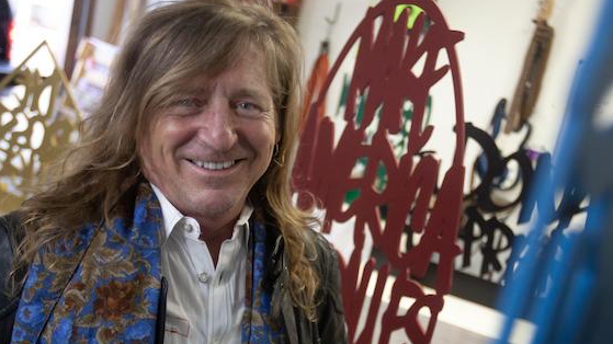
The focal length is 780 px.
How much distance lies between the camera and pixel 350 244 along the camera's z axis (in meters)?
3.77

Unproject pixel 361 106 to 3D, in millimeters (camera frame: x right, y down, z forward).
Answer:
(166, -196, 2342)

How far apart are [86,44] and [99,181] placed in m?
4.73

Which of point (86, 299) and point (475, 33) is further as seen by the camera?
point (475, 33)

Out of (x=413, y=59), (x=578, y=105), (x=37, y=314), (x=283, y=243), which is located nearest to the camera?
(x=578, y=105)

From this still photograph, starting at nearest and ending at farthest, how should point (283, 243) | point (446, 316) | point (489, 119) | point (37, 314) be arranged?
point (37, 314)
point (283, 243)
point (446, 316)
point (489, 119)

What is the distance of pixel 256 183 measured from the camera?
1410mm

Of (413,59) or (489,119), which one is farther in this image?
(489,119)

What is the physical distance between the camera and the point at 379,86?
2253 millimetres

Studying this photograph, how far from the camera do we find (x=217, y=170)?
1211 millimetres

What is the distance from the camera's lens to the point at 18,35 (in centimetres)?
575

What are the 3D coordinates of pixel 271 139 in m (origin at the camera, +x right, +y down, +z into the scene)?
(-0.06, -0.05, 1.29)

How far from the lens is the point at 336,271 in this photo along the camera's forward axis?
4.88 ft

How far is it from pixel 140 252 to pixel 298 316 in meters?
0.29

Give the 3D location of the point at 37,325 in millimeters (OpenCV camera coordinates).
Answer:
(-374, 215, 1087)

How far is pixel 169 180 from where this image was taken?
49.1 inches

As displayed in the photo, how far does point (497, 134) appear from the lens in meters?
5.46

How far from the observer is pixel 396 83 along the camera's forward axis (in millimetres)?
2220

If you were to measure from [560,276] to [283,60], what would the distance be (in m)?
1.13

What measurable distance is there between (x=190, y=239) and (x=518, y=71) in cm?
451

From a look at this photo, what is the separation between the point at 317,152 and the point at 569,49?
342cm

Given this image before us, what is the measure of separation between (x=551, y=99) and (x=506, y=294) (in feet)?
17.4
